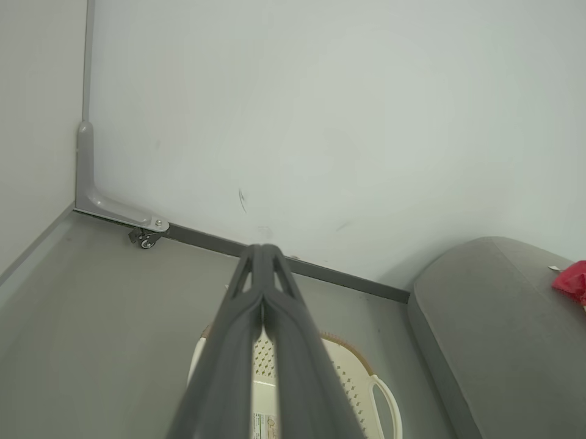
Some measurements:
Q1. how much farther is point column 184, row 319 compared to the basket seen at column 359, row 378
Report lengths in centimetres.
A1. 9.0 cm

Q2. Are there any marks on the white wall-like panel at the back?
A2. Yes, it has a few small dark scuff marks on its lower part.

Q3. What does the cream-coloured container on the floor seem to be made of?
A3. It seems to be made of plastic.

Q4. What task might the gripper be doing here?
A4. The gripper is held over a cream basket, perhaps to put something in it or take something out, but the exact task isn't clear.

Q5. What's the z-distance of the seat seen at column 488, row 330 from the camera? Report lengths in centimetres.
A5. 59.1 cm

